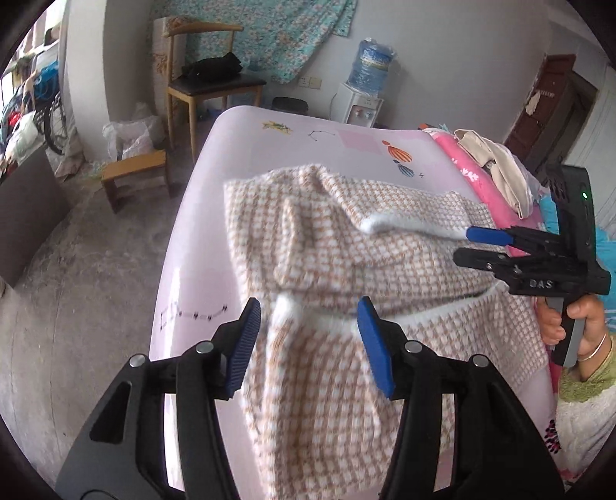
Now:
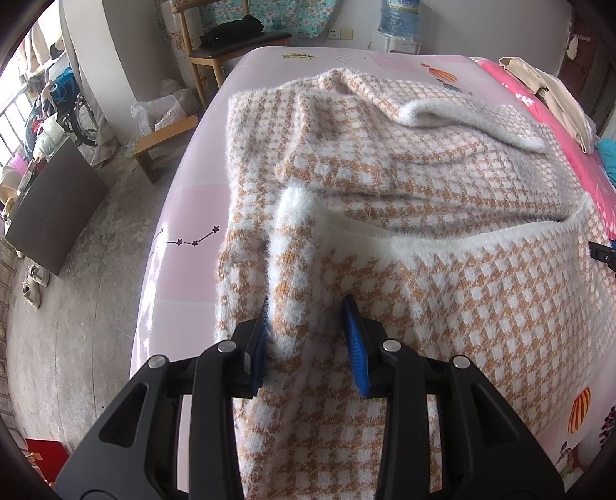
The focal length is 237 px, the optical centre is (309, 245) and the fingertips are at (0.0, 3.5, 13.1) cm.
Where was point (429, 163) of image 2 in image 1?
[377, 266]
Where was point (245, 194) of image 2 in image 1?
[254, 291]
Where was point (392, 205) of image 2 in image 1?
[350, 299]
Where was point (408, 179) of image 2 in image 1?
[363, 284]
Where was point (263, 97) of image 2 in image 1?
[257, 193]
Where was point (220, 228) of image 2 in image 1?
[228, 308]
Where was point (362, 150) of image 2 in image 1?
[333, 260]
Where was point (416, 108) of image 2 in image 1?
[375, 224]
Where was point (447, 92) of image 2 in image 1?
[400, 193]
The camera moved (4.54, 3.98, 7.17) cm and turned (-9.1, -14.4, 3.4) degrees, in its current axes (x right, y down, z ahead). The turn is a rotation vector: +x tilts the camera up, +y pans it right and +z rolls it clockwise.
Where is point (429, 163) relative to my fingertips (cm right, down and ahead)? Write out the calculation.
Same point in image 1: (377, 266)
Lens distortion: too large to triangulate
Estimated depth ≈ 15.1 cm
Right of the camera ≈ 8.8 cm
Down from the camera ≈ -6.0 cm
Offset = (right, down, depth) - fingertips = (8.8, -6.0, 15.1) - (0.0, 3.5, 13.1) = (8.8, -9.5, 2.0) cm
Between the fingers? no
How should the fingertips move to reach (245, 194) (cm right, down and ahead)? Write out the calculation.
Same point in image 1: (254, 291)
Lens distortion: small
Without the rotation = (254, 291) rotated by (9.1, 14.4, -3.4) degrees = (317, 253)
Disparity in x = 317 - 245 = 72 px
Pixels from centre = 317 - 309 = 8 px
Depth = (focal length × move right - pixels from centre × move ahead) / disparity = (237 × 4.54 - 8 × 7.17) / 72 = (1075.98 - 57.36) / 72 = 1018.62 / 72 = 14.1 cm
Right of the camera ≈ -4.1 cm
Down from the camera ≈ -3.2 cm
Offset = (right, down, depth) - fingertips = (-4.1, -3.2, 14.1) - (0.0, 3.5, 13.1) = (-4.1, -6.7, 1.0) cm
Between the fingers? no
